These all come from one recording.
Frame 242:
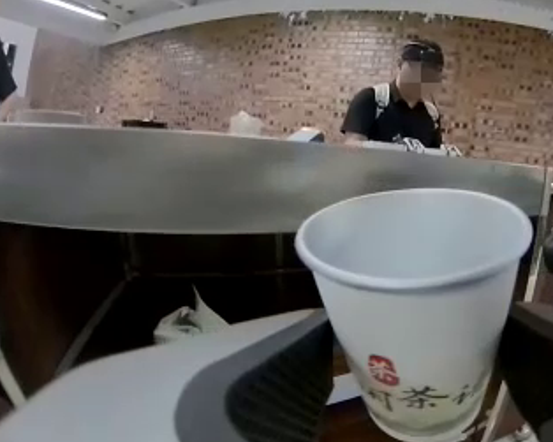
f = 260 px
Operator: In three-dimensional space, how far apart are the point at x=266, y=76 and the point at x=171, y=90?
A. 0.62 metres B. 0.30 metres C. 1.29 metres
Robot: C
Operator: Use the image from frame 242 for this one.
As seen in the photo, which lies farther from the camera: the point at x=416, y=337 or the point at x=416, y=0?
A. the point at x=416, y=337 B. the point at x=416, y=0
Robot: B
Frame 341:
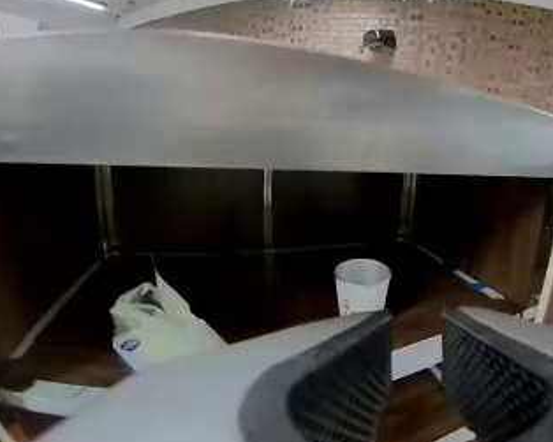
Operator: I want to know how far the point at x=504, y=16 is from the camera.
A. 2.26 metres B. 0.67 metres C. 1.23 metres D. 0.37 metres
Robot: C
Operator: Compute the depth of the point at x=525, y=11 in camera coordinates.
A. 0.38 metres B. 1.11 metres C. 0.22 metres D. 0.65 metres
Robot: B
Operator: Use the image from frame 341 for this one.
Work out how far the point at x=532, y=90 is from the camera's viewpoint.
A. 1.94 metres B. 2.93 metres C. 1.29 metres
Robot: C
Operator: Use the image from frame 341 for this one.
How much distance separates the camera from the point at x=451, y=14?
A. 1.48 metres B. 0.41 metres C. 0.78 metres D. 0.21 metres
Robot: A
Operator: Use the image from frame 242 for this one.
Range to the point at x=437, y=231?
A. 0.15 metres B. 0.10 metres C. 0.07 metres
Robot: B
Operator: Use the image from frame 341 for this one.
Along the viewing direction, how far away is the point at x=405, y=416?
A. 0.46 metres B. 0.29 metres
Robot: A
